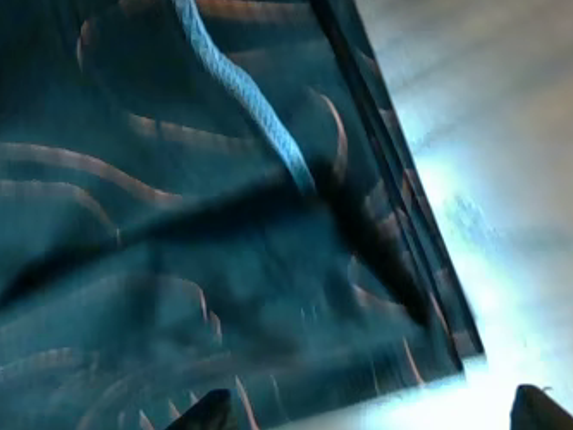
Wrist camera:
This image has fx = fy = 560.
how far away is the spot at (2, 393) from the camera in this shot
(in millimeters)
164
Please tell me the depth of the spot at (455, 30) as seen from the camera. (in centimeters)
11.7
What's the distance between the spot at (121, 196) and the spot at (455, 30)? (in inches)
3.1
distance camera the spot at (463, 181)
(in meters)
0.139
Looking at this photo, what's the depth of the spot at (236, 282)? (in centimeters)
13.6
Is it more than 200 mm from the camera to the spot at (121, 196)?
Nope.
